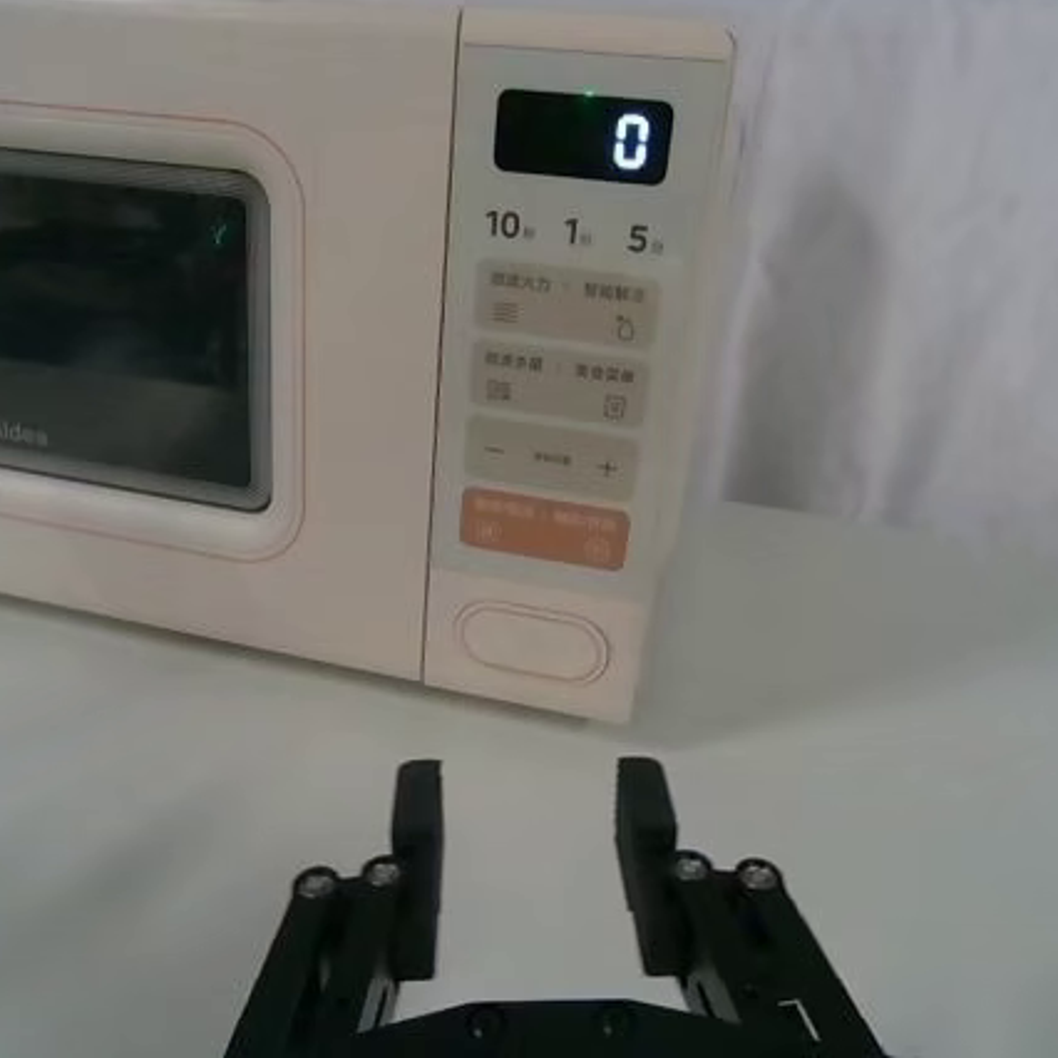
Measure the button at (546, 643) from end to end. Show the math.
Real size ≈ 5.6 cm
Opposite edges: (459, 627), (608, 655)
Size in pixels = √((608 - 459)² + (655 - 627)²) = 152 px
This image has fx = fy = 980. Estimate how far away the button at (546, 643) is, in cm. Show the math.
Depth = focal length · real size / size in pixels = 980 · 5.6 / 152 = 36.1 cm
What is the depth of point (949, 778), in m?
0.374
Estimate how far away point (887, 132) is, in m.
0.586
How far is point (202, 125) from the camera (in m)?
0.319
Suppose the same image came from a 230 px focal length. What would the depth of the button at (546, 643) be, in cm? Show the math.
Depth = focal length · real size / size in pixels = 230 · 5.6 / 152 = 8.5 cm
